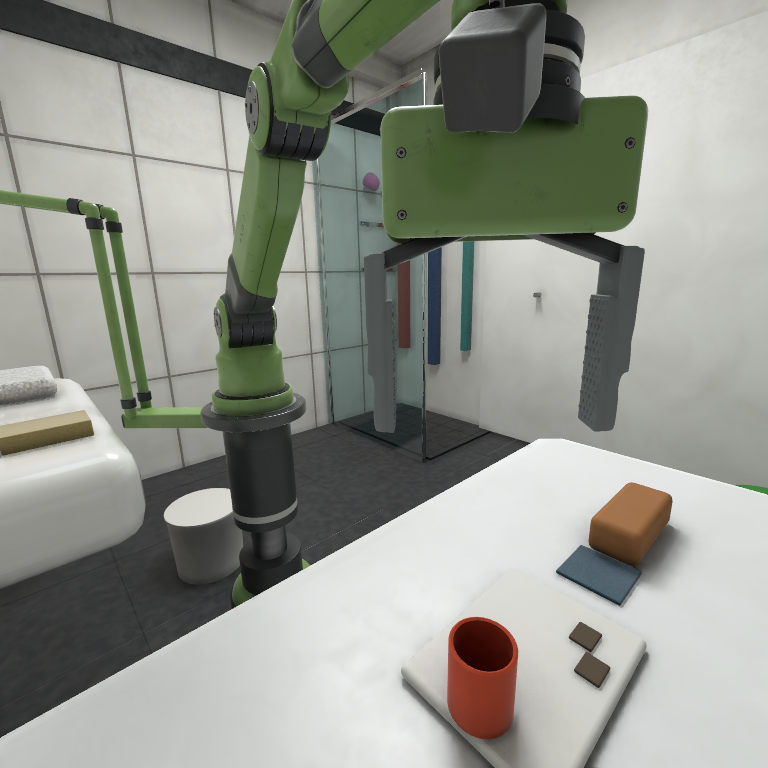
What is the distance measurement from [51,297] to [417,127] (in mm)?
2507

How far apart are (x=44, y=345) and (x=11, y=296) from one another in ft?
0.838

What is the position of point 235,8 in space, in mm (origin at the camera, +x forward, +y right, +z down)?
(2338, -859, -2171)

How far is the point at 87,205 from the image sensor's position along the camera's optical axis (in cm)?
61.6

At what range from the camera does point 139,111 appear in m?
2.120

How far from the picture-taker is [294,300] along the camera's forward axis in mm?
2912

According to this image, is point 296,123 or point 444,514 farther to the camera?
point 444,514

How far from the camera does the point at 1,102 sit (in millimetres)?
1785

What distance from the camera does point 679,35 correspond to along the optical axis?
1874 millimetres

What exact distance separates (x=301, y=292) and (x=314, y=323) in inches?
9.85

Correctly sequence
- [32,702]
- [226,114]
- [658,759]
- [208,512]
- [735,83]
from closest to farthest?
[658,759], [32,702], [208,512], [735,83], [226,114]

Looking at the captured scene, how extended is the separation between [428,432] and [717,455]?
1666 millimetres

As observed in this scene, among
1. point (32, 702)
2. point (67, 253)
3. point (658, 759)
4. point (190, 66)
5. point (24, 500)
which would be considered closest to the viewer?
point (658, 759)

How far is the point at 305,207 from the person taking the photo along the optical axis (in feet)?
9.335

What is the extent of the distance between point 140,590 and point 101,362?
1.264 meters

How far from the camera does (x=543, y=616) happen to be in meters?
0.343

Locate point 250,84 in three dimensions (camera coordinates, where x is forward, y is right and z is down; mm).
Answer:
(362, -119, -268)

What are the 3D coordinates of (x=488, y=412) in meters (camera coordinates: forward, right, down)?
(3.002, 0.776, 0.212)

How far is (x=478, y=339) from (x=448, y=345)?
0.292 m

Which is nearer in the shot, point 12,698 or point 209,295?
point 12,698

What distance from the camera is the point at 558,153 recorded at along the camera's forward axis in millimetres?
169

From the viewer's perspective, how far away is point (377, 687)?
297 millimetres
